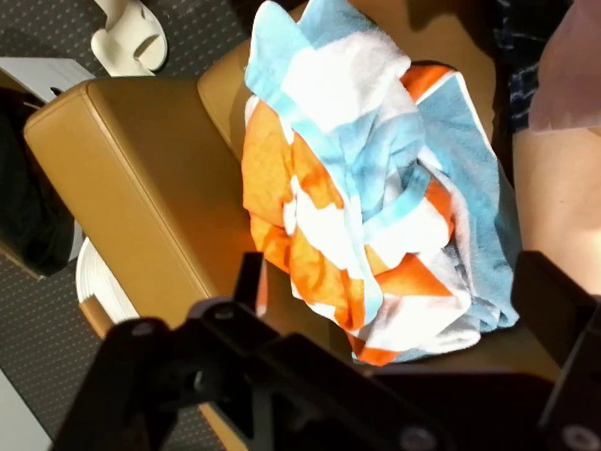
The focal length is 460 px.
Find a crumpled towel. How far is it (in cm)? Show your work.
Pixel: (348, 156)
Endpoints: (243, 196), (496, 156)
Apparent size = √((496 − 243)² + (196 − 156)²) = 256 px
Actual size ≈ 33.2 cm
Distance from the camera = focal length × actual size / apparent size = 460 × 33.2 / 256 = 59.7 cm
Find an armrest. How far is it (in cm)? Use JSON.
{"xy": [109, 195], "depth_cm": 49.5}
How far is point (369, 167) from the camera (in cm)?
55.8
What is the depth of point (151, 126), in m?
0.540
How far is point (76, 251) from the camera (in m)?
1.067
